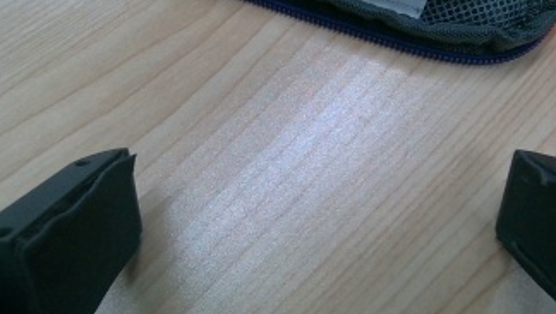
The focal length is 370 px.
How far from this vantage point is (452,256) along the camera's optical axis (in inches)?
3.66

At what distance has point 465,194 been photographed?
10.0 centimetres

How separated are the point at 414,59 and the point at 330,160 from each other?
0.046 m

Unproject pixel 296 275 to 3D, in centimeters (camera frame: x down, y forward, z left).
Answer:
(3.0, 9.2, -0.5)

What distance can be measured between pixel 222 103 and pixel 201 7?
0.132 ft

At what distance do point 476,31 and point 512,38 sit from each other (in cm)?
1.1

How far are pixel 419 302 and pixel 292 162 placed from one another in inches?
1.93

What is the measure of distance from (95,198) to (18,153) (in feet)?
0.188

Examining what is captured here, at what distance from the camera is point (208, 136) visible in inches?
4.33

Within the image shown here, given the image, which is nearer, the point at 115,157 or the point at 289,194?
the point at 115,157

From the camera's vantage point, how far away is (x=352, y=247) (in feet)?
0.311

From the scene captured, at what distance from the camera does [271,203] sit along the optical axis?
0.101 meters

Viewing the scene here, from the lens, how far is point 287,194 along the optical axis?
10.2cm

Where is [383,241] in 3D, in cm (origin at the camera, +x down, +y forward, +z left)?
(2.2, 9.5, -2.8)

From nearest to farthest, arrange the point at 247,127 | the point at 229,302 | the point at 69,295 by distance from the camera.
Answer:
the point at 69,295 < the point at 229,302 < the point at 247,127

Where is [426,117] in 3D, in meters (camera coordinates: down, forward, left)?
(-0.012, 0.110, -0.045)

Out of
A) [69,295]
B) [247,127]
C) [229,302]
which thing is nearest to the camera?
[69,295]

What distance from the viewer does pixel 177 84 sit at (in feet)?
0.387

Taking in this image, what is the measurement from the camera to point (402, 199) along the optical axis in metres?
0.100

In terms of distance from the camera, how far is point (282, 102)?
4.49 inches

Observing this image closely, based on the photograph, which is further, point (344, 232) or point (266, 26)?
point (266, 26)

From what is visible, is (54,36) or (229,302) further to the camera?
(54,36)

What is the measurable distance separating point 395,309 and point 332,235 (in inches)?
0.93
